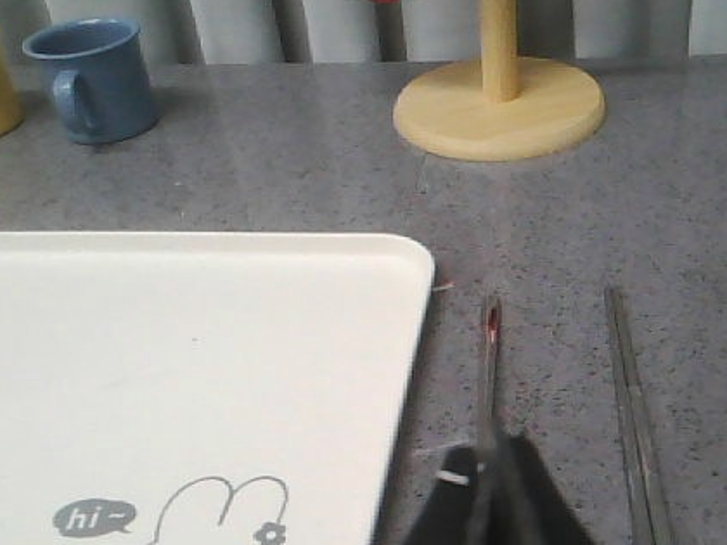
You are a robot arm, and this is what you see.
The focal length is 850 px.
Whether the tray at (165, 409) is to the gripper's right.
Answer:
Nope
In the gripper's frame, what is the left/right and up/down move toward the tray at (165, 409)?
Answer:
Left: 141 millimetres, down: 115 millimetres
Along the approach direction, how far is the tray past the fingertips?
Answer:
231 millimetres
